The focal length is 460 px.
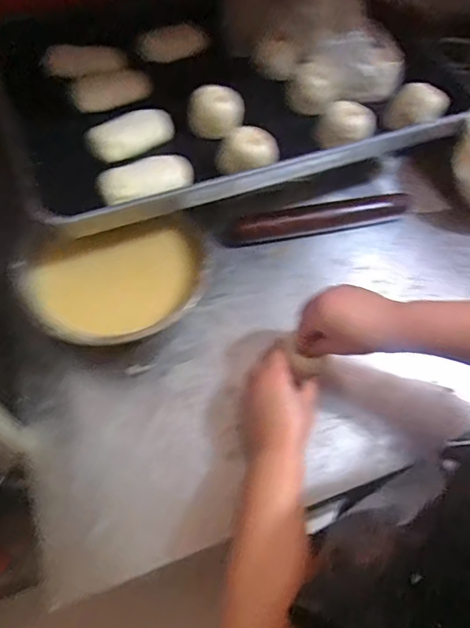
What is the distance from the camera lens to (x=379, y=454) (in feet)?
1.739

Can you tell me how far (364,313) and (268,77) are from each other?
0.417 metres

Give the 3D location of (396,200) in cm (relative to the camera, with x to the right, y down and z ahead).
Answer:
(24.4, -17.0, 69.4)

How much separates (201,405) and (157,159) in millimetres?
302

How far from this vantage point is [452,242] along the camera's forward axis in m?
0.694

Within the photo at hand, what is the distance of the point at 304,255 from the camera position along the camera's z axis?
66.8 cm

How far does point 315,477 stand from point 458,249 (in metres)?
0.407

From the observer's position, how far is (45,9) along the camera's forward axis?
784 mm

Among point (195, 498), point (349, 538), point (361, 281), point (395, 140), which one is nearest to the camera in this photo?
point (349, 538)

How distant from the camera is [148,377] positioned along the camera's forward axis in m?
0.559

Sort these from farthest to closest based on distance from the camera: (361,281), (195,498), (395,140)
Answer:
1. (361,281)
2. (395,140)
3. (195,498)

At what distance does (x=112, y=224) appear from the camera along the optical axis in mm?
564

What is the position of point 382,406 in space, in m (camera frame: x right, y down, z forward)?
(0.190, 0.120, 0.594)

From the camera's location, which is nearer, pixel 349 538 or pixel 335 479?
pixel 349 538

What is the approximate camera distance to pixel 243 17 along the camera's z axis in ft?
2.376

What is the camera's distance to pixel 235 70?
2.252 ft

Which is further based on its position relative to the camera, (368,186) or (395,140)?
(368,186)

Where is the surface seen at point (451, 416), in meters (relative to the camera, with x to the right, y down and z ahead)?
(0.265, 0.125, 0.564)

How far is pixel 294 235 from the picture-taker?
2.198 ft

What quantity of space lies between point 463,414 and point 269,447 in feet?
0.879

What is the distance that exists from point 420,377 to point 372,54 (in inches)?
18.05

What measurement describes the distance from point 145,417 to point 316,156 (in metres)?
0.368

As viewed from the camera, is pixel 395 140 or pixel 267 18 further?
pixel 267 18
